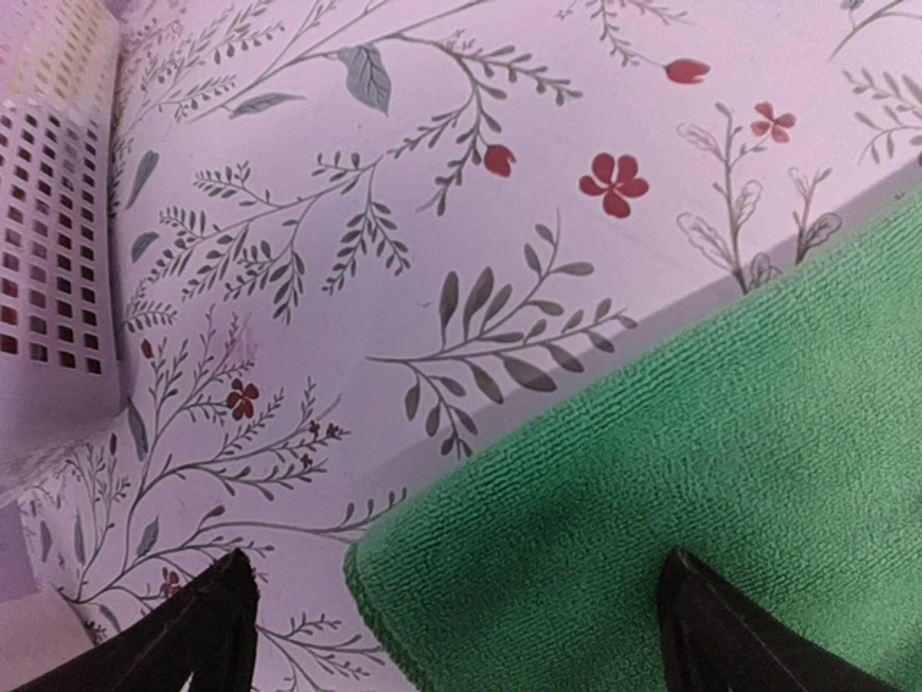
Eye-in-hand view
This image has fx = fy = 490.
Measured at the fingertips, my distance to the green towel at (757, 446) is 68 mm.
